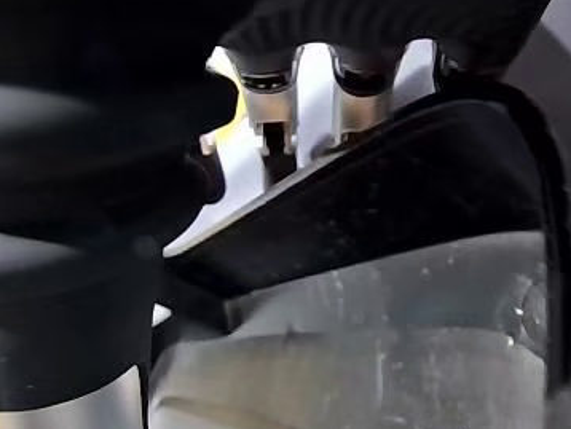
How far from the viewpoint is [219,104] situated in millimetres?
66

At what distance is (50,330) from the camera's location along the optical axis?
6.4 cm

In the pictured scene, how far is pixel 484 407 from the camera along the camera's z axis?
12.4cm

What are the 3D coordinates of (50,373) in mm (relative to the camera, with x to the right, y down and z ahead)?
(-31, 21, 67)

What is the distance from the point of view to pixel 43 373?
67 millimetres

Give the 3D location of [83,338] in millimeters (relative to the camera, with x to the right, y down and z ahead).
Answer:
(-26, 16, 67)

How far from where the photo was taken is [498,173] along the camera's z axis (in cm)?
11.9

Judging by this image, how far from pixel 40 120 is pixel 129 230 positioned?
0.015 meters

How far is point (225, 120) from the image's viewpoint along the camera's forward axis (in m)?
0.069

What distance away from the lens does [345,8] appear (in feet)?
0.269

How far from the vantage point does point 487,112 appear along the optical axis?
0.102 meters

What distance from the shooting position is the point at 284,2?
73 millimetres

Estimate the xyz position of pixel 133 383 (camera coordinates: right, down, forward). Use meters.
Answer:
(-0.023, 0.026, 0.077)

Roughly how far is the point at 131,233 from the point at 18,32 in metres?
0.023
